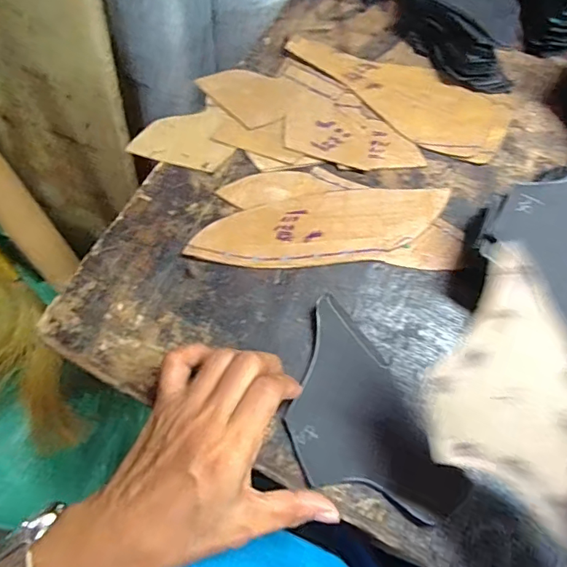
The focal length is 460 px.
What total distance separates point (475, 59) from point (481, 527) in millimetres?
359

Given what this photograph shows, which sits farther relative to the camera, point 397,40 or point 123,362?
point 397,40

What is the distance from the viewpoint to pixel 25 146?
687 millimetres

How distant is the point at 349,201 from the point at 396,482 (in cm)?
20.7

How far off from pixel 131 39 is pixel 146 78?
0.145 feet

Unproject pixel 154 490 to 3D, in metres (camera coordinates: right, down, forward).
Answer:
(-0.066, 0.106, 0.259)

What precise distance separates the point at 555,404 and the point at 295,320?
18.0cm

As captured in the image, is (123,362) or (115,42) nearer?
(123,362)

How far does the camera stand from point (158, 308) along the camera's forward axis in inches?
13.81

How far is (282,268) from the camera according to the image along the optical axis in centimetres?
35.5

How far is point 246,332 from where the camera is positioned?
34.4cm

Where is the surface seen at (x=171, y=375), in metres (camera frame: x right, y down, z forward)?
(-0.067, 0.055, 0.295)

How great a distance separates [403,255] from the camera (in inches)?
13.96

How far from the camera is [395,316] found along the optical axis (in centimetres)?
34.4

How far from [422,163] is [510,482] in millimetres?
253

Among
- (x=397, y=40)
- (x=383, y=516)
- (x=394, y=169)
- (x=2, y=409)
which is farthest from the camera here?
(x=2, y=409)

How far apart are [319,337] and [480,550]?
0.531ft

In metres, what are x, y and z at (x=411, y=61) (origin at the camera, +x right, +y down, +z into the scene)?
(0.127, -0.220, 0.420)

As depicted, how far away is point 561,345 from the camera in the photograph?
0.707 ft

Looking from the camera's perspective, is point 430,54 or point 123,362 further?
point 430,54

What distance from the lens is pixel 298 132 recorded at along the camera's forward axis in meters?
0.39

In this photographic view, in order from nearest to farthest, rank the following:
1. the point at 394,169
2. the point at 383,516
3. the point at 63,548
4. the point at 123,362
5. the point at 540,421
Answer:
1. the point at 540,421
2. the point at 63,548
3. the point at 383,516
4. the point at 123,362
5. the point at 394,169

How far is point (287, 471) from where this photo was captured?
312 mm
